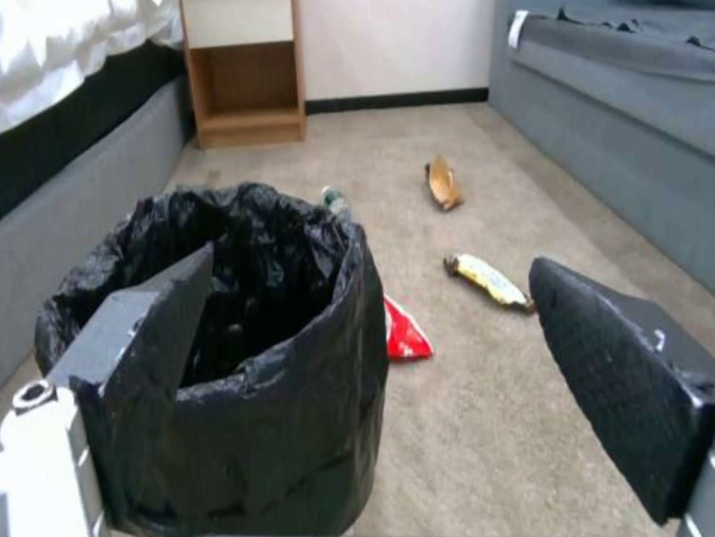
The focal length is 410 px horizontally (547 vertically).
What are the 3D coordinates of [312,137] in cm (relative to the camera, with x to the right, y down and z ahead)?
(-17.3, -38.1, 160.7)

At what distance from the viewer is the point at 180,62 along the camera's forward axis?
1.597 m

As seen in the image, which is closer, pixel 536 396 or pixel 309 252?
pixel 309 252

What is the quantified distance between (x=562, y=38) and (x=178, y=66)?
1.342 meters

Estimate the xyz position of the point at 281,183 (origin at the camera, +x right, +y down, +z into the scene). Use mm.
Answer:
(-235, -198, 1279)

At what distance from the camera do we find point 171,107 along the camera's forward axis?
55.25 inches

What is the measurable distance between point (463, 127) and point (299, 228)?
4.421ft

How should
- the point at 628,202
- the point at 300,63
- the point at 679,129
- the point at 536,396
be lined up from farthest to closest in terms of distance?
the point at 300,63
the point at 628,202
the point at 679,129
the point at 536,396

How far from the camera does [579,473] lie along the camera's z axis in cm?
52.9

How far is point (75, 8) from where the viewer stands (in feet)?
2.484

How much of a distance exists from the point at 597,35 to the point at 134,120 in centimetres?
123.8

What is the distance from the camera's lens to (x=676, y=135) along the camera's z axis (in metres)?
0.834

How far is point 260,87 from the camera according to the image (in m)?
1.732

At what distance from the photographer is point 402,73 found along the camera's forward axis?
1841mm

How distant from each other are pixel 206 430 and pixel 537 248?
86.3cm

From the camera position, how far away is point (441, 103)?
1912 millimetres

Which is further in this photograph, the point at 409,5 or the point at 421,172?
the point at 409,5

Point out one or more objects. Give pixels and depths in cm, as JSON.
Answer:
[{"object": "bin", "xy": [221, 363], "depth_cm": 48.9}]
